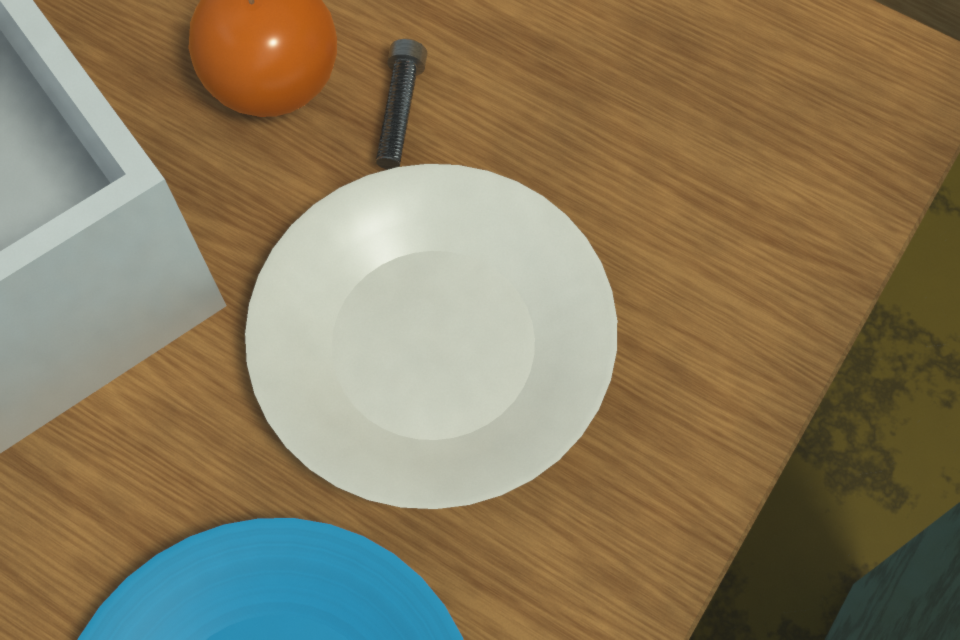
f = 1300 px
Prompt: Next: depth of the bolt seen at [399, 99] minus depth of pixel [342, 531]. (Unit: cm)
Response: 8.6 cm.

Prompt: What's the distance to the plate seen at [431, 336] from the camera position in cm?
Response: 58.3 cm.

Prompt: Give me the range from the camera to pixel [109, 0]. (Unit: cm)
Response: 66.1 cm.

